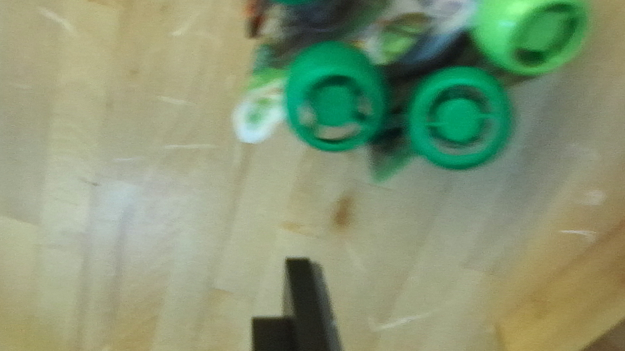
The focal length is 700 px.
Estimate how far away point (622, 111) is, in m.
0.36
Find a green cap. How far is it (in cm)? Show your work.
Pixel: (334, 94)
Edges: (285, 96), (387, 96)
Span in pixels = 387 − 285 = 102 px
Actual span ≈ 3.1 cm
Depth = focal length × actual span ÷ span in pixels = 700 × 3.1 ÷ 102 = 21.3 cm
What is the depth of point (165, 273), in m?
0.44
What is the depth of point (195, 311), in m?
0.46
